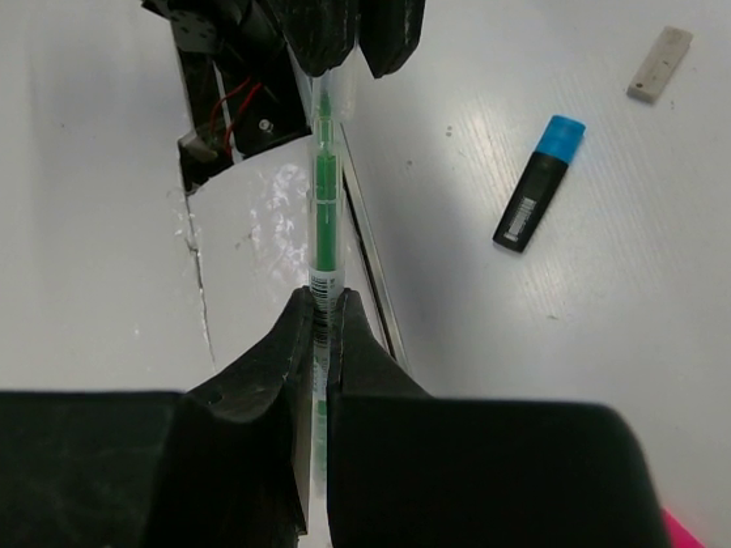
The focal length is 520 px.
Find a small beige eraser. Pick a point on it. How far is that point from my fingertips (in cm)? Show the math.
Where the fingertips would meet: pixel (327, 301), depth ≈ 14.9 cm
Small beige eraser: pixel (671, 46), depth ≈ 36.7 cm
Forward = object depth - fingertip depth = 36.7 - 14.9 = 21.8 cm
Right of the fingertips ≈ 24.0 cm
Down from the fingertips ≈ -15.6 cm
Straight-line distance = √(forward² + right² + down²) = √(21.8² + 24.0² + (-15.6)²) = 36.0 cm
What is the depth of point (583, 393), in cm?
34.4
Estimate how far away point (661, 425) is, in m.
0.326
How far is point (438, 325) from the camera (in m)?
0.383
